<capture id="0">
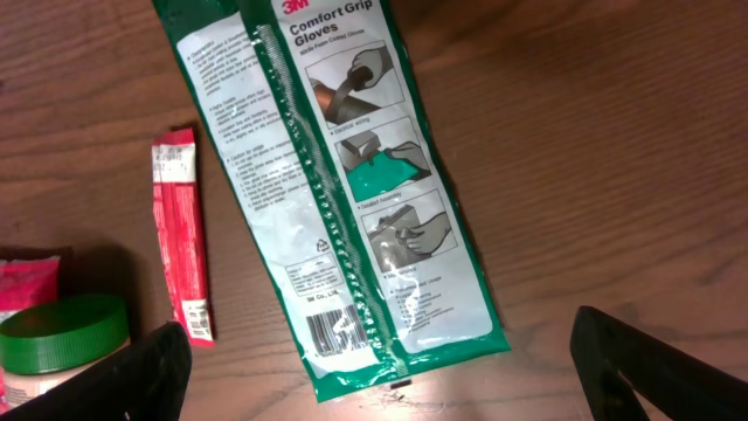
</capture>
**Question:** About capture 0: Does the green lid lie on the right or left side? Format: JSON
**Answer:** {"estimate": "left"}

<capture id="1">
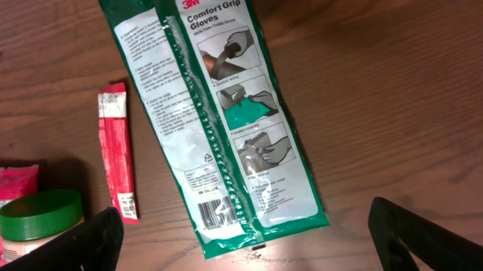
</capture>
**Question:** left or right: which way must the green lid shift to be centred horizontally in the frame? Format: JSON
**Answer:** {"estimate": "right"}

